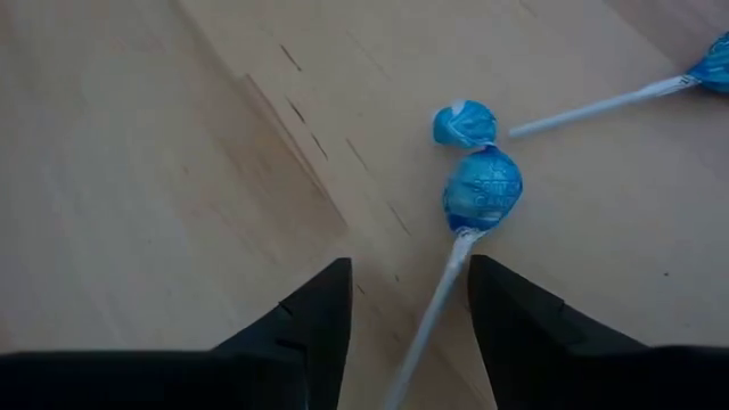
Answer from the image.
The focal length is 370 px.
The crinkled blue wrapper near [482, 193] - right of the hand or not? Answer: Yep.
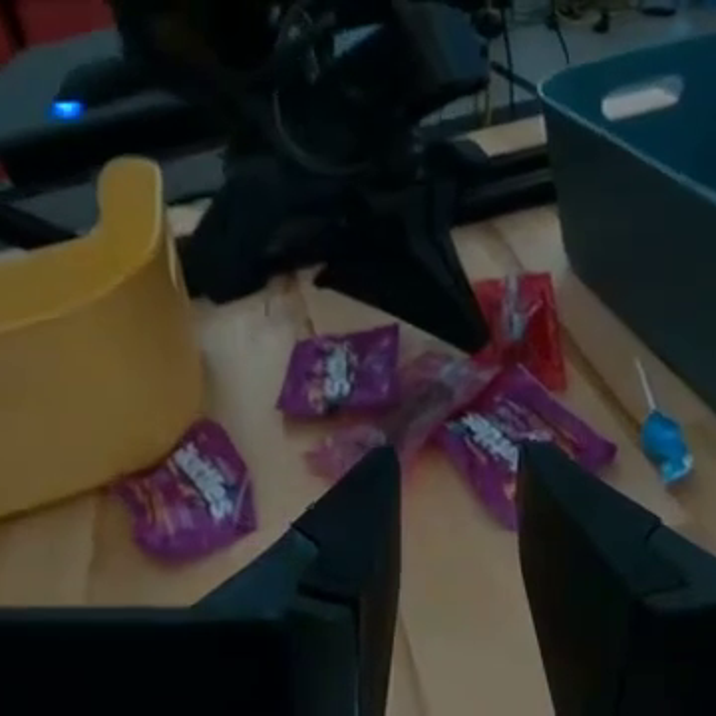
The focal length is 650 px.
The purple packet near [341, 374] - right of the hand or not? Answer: Nope.
